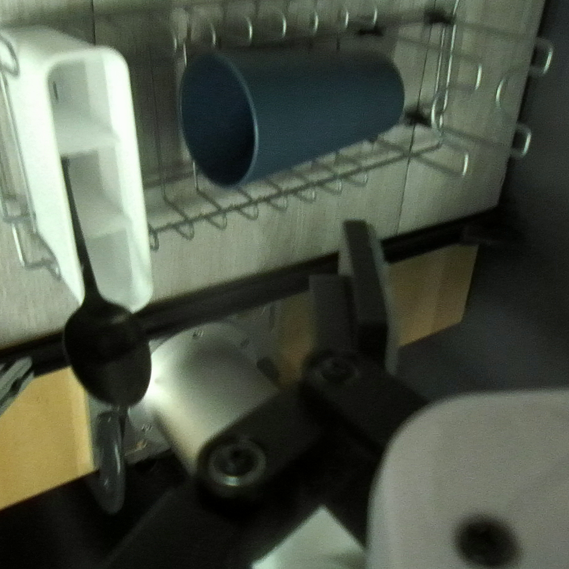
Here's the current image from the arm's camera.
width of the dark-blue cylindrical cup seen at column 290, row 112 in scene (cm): 7.6
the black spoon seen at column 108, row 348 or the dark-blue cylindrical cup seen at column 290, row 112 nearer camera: black spoon
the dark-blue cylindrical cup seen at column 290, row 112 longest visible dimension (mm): 161
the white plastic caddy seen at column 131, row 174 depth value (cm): 35.3
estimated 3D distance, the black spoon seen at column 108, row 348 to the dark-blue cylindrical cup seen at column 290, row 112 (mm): 180
